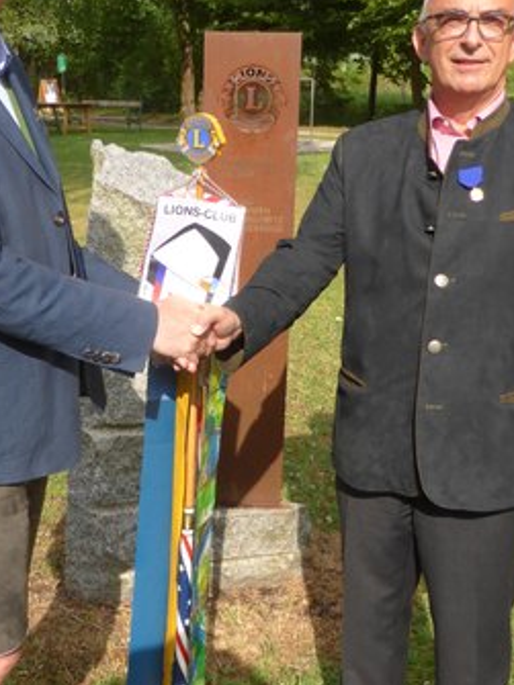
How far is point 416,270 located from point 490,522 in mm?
736

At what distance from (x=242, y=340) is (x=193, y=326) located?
388 millimetres

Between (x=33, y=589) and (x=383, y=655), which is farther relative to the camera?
(x=33, y=589)

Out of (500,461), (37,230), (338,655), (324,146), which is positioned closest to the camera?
(37,230)

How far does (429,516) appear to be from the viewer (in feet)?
8.98

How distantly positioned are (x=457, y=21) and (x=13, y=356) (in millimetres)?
1397

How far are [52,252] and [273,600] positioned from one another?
2.50 meters

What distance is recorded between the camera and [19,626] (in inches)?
89.2

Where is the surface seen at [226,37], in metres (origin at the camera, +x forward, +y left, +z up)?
(3.69, 0.13, 1.24)

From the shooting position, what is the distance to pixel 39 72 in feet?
138

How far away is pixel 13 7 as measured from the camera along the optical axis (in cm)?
3328

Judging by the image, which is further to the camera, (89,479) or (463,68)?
(89,479)

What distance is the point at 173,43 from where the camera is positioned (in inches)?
1620

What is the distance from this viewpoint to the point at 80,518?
13.1 ft

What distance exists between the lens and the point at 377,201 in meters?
2.66

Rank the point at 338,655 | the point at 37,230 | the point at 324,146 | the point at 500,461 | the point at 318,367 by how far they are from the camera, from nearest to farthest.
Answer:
the point at 37,230 → the point at 500,461 → the point at 338,655 → the point at 318,367 → the point at 324,146

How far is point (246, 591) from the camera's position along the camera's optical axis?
426cm

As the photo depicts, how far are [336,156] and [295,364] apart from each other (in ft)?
15.4

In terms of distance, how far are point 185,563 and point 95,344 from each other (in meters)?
0.86

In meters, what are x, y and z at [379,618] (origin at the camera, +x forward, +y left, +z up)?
(2.98, -0.38, -0.87)

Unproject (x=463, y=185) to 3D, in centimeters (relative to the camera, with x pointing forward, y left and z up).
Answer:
(249, -54, 42)

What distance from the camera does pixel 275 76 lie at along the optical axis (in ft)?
12.4

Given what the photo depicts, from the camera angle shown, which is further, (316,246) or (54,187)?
(316,246)
